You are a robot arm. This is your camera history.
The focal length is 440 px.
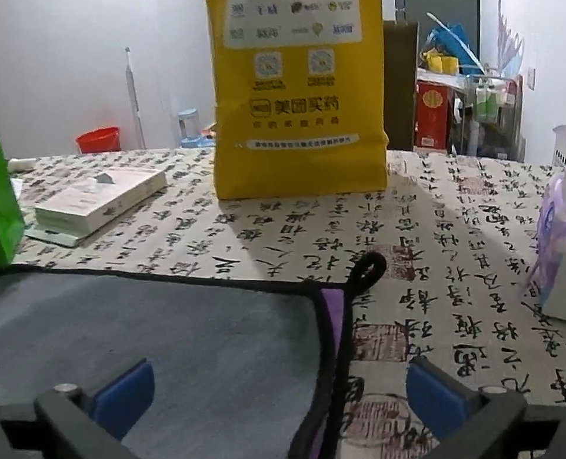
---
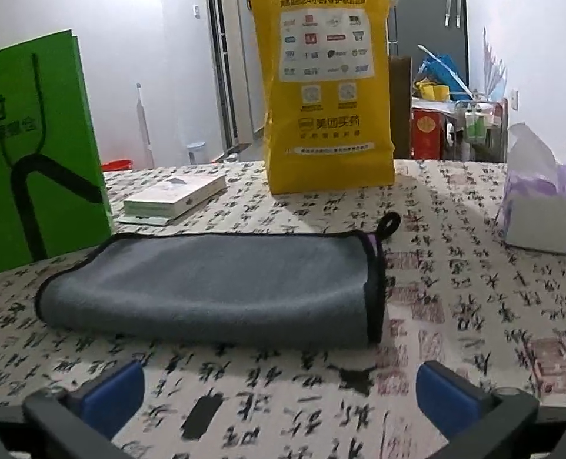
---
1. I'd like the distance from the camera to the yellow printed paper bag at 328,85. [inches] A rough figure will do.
21 inches, roughly.
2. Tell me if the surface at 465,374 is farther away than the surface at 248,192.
No
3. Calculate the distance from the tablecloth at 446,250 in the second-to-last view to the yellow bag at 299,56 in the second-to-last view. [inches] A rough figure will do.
Around 8 inches.
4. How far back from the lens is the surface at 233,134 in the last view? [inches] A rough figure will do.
The surface at 233,134 in the last view sits about 158 inches away.
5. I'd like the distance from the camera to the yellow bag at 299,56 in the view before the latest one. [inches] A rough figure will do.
Roughly 14 inches.
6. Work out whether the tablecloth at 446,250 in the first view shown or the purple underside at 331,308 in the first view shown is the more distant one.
The tablecloth lies farther out.
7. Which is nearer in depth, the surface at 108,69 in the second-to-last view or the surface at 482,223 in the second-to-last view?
The nearer one is the surface at 482,223 in the second-to-last view.
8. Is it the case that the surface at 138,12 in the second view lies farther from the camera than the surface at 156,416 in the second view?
Yes
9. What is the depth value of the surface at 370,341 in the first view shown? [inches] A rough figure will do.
10 inches.
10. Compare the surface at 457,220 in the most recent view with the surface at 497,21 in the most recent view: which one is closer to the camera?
The surface at 457,220 in the most recent view is in front.
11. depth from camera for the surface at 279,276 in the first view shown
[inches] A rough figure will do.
Around 13 inches.
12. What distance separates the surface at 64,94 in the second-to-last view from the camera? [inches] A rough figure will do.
It's 110 inches away.
